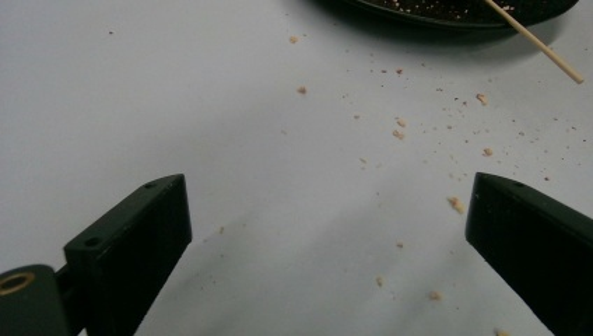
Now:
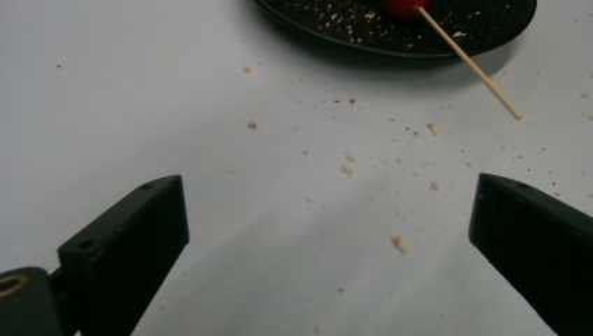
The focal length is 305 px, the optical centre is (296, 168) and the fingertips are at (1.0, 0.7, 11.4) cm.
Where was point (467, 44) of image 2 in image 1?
[517, 16]
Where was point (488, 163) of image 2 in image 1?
[541, 132]
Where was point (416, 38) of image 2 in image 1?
[462, 12]
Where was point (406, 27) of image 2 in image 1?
[451, 2]
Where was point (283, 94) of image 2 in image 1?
[330, 63]
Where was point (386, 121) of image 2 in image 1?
[435, 91]
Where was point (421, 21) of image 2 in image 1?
out of view
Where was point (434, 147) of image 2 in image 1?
[484, 116]
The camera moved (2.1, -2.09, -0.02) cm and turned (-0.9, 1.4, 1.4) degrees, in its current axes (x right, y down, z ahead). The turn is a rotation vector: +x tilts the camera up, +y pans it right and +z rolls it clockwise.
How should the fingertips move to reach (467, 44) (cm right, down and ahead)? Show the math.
In image 1: (517, 16)
Lens distortion: small
Corrected for the turn = (517, 16) rotated by (0.9, -1.4, -1.4) degrees = (504, 7)
Parallax in x = 504 − 467 = 37 px
Pixels from centre = 504 − 296 = 208 px
Depth = (focal length × move right − pixels from centre × move ahead) ÷ parallax = (305 × 2.1 − 208 × (-0.02)) ÷ 37 = (640.5 − (-4.16)) ÷ 37 = 644.66 ÷ 37 = 17.4 cm
Right of the camera ≈ 9.9 cm
Down from the camera ≈ -7.2 cm
Offset = (right, down, depth) − fingertips = (9.9, -7.2, 17.4) − (1.0, 0.7, 11.4) = (8.9, -7.9, 6.0) cm
Would closing now pinch that exact spot? no
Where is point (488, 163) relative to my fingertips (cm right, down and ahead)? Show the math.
In image 1: (541, 132)
Lens distortion: small
Corrected for the turn = (541, 132) rotated by (0.9, -1.4, -1.4) degrees = (528, 122)
Parallax in y = 122 − 163 = -41 px
Pixels from centre = 122 − 168 = -46 px
Depth = (focal length × move down − pixels from centre × move ahead) ÷ parallax = (305 × (-2.09) − (-46) × (-0.02)) ÷ (-41) = (-637.45 − 0.92) ÷ (-41) = -638.37 ÷ (-41) = 15.6 cm
Right of the camera = (x − centre x) × depth ÷ focal length = (488 − 296) × 15.6 ÷ 305 = 9.8 cm
Down from the camera = (y − centre y) × depth ÷ focal length = (163 − 168) × 15.6 ÷ 305 = -0.3 cm
Offset = (right, down, depth) − fingertips = (9.8, -0.3, 15.6) − (1.0, 0.7, 11.4) = (8.8, -1.0, 4.2) cm
Would closing now pinch that exact spot? no
